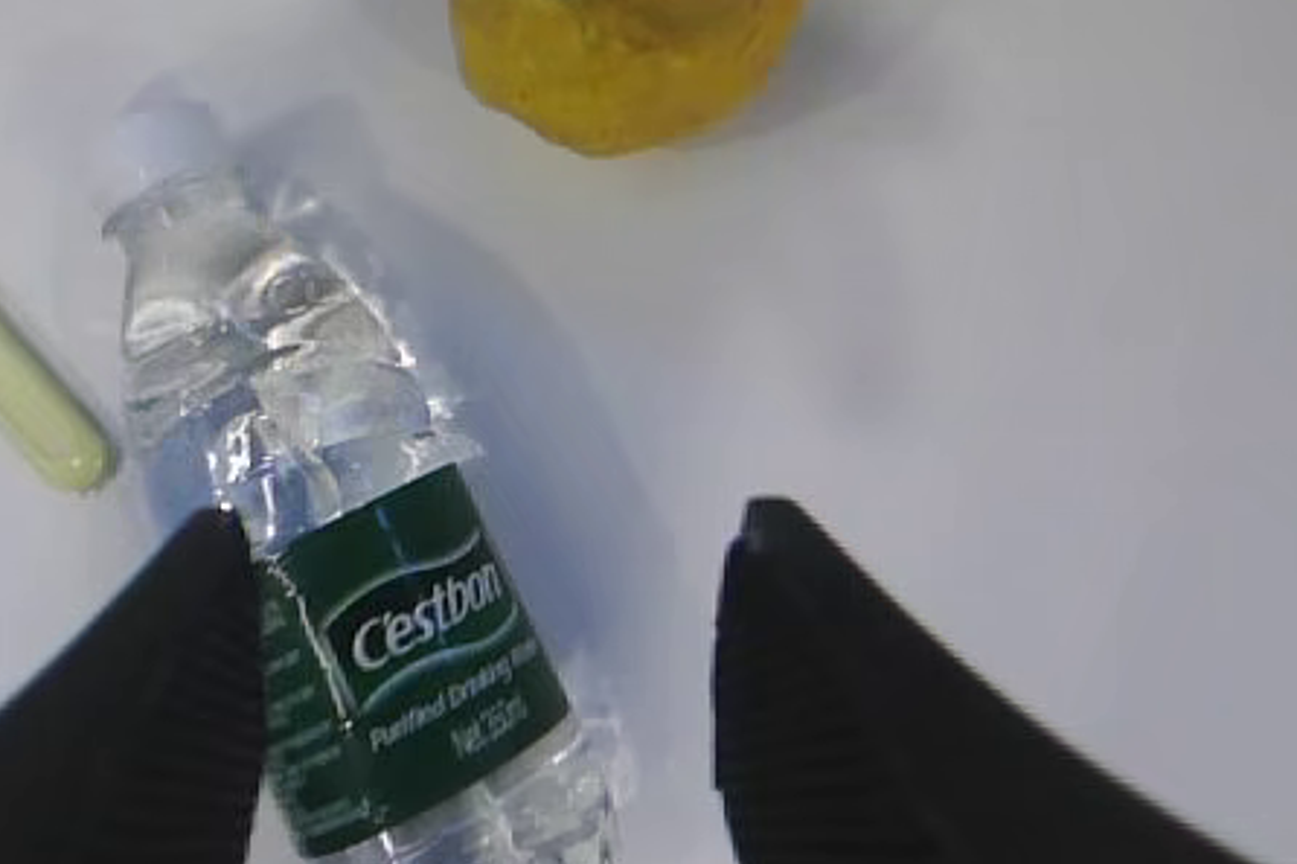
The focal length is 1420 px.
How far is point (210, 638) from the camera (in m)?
0.098
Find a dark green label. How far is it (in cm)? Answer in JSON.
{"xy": [414, 685], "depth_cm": 26.2}
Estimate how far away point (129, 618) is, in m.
0.096
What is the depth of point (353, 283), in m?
0.330
